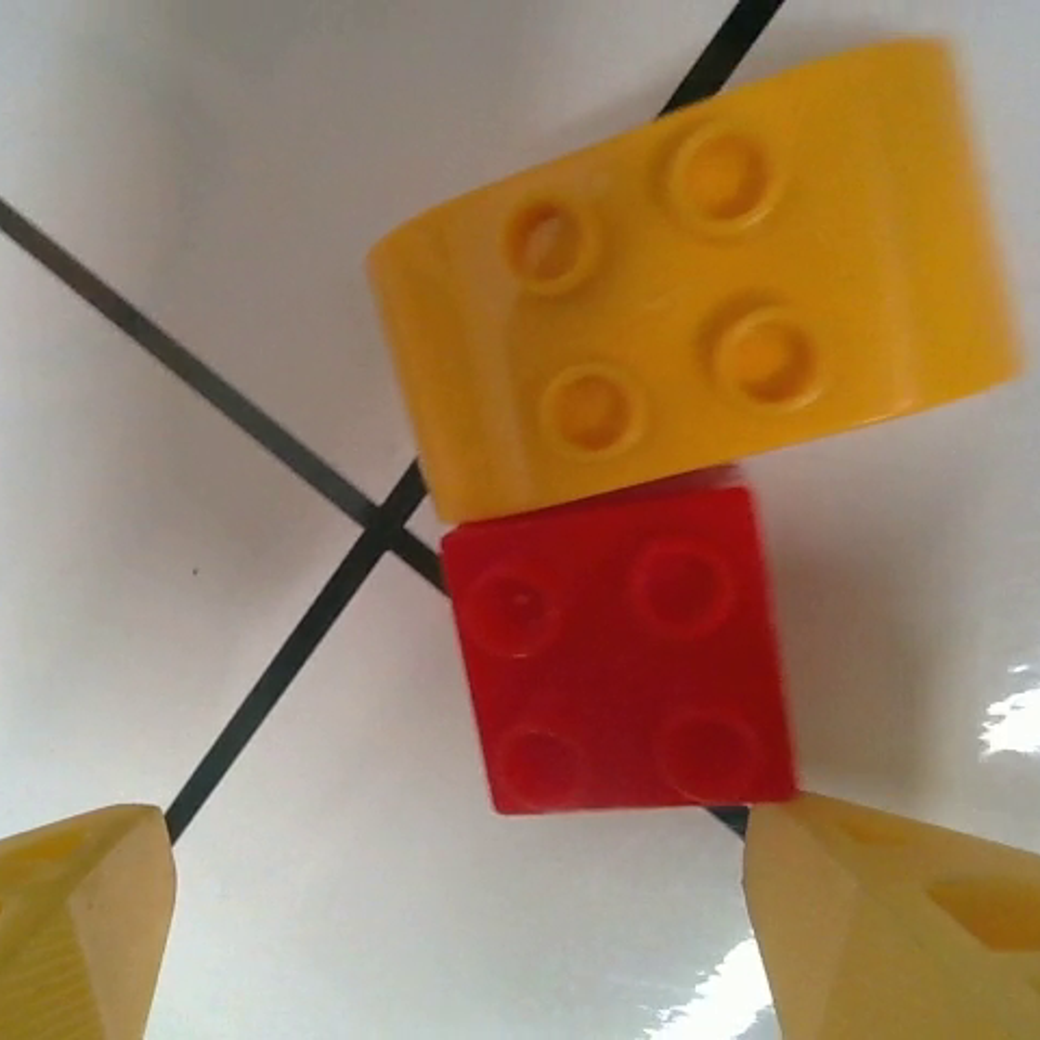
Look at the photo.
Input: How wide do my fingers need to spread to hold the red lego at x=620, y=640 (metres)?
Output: Looks like 0.030 metres.
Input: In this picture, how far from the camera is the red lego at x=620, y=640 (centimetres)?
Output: It's about 8.3 centimetres away.
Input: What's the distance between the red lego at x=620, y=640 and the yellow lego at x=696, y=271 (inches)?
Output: Just about 1.4 inches.
